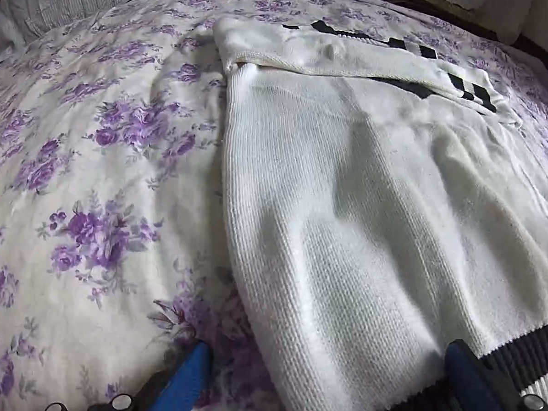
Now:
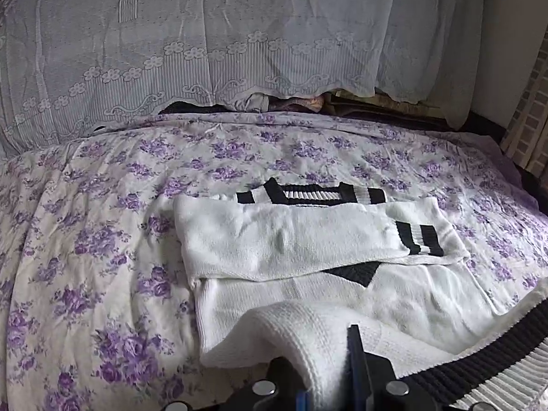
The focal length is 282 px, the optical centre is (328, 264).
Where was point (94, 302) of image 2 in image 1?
[109, 84]
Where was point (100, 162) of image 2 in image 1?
[133, 14]
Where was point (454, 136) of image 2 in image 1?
[504, 47]
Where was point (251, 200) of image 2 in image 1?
[297, 29]
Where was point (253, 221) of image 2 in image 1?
[300, 37]
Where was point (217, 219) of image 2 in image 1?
[261, 32]
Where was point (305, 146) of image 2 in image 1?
[354, 11]
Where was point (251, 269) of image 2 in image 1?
[297, 64]
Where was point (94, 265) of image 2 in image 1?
[117, 64]
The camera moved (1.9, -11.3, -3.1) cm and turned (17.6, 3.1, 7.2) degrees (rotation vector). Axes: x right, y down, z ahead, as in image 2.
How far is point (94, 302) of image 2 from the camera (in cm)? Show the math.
In image 1: (109, 84)
Lens distortion: too large to triangulate
Estimated depth ≈ 20.0 cm
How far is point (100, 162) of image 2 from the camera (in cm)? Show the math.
In image 1: (133, 14)
Lens distortion: too large to triangulate
Estimated depth ≈ 37.5 cm
